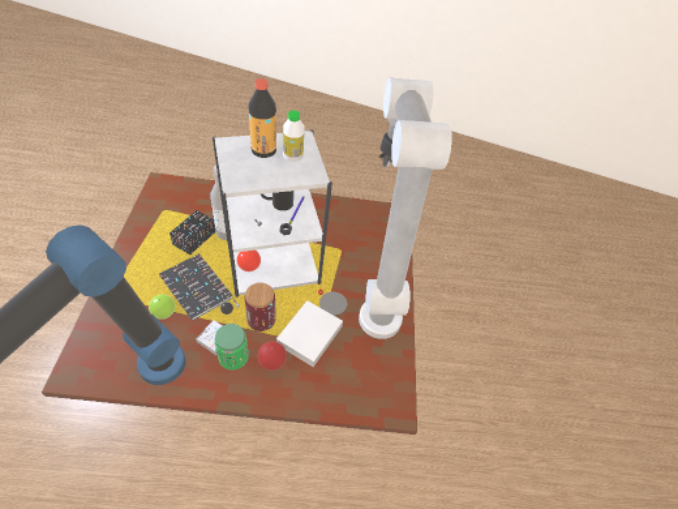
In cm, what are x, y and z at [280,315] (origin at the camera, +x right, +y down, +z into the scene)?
(-18.5, 19.5, 148.7)

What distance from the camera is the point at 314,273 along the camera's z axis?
158.6cm

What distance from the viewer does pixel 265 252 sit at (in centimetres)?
162.3

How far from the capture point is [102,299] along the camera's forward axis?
968 millimetres

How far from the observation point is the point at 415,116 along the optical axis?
3.648 ft

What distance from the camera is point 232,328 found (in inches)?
51.13

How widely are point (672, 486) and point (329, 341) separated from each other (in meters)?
1.931

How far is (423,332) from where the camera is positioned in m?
2.529

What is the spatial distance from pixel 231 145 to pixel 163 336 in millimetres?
538

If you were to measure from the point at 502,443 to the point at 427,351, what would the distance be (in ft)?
1.844

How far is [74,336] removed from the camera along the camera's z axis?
1379 mm

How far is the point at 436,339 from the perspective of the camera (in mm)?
2506

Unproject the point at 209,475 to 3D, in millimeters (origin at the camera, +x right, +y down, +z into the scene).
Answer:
(-555, 948, 1981)

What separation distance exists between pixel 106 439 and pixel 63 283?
1475 millimetres

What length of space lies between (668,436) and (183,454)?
2.346 m

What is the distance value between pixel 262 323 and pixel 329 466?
0.998 meters

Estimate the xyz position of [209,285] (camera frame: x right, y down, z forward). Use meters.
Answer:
(-0.421, 0.101, 1.515)

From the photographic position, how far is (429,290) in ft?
8.898
